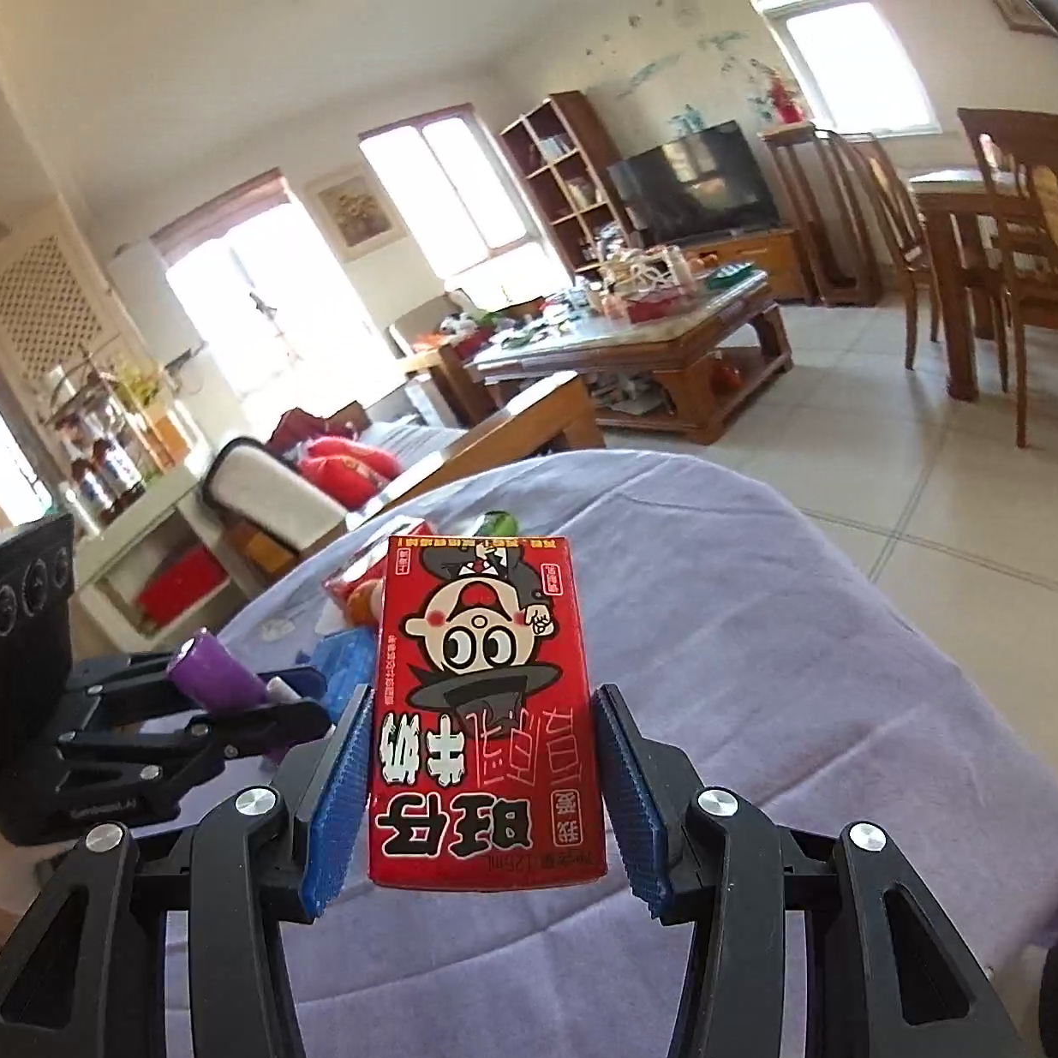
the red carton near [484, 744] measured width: 4 centimetres.
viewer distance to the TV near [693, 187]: 253 centimetres.
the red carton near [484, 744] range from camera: 10 centimetres.
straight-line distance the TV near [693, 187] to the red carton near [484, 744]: 378 centimetres.
